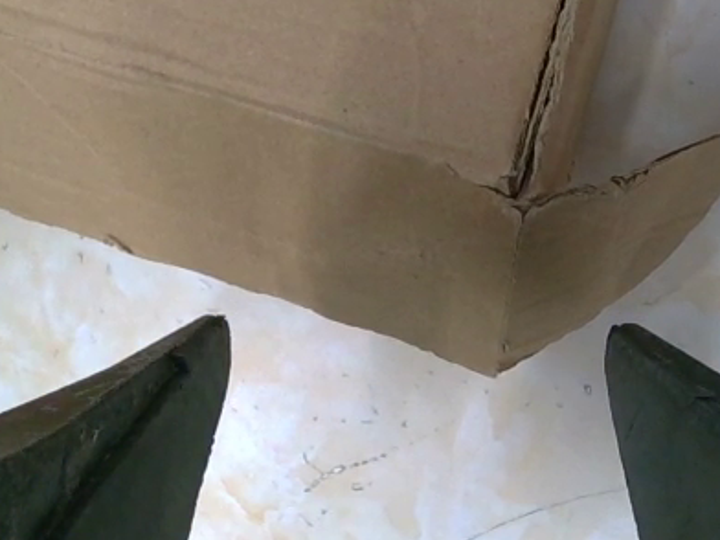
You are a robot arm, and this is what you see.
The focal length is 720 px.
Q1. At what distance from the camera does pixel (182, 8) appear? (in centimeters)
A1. 13.7 cm

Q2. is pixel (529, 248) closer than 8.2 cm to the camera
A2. no

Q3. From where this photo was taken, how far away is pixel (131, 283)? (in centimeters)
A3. 23.4 cm

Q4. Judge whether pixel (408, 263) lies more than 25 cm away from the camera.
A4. no

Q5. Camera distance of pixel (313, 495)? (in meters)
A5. 0.229 m

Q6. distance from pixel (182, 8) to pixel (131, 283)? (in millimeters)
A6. 117 mm

